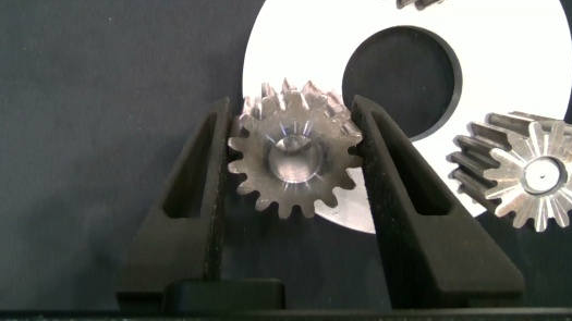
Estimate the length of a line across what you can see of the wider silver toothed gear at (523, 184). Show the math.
Physical size ≈ 3.9 cm
Edge pixels: (515, 226), (537, 116)
Apparent size = √((537 - 515)² + (226 - 116)²) = 112 px
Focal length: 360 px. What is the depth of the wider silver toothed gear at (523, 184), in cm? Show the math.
Depth = focal length × physical size / apparent size = 360 × 3.9 / 112 = 12.5 cm
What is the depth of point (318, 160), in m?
0.108
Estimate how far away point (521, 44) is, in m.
0.142
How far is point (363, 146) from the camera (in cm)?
10.8
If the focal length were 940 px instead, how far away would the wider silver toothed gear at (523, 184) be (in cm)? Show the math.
Depth = focal length × physical size / apparent size = 940 × 3.9 / 112 = 32.7 cm
